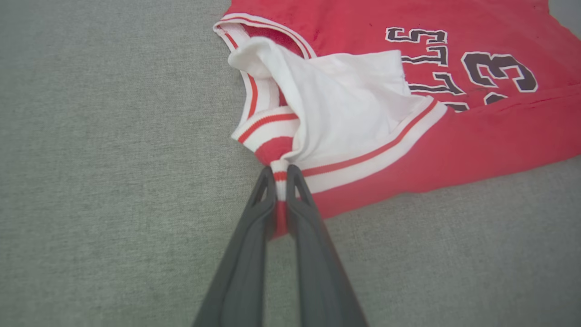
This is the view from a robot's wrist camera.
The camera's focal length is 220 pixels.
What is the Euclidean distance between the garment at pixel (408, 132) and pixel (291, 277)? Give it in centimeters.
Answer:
12.3 cm
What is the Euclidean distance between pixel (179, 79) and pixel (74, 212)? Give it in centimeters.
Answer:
11.4 cm
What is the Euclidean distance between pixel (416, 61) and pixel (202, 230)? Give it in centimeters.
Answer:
22.5 cm
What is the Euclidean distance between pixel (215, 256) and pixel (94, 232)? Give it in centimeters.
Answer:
7.5 cm
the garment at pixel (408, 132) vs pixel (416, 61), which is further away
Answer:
Pixel (416, 61)
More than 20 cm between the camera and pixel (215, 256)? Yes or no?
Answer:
No
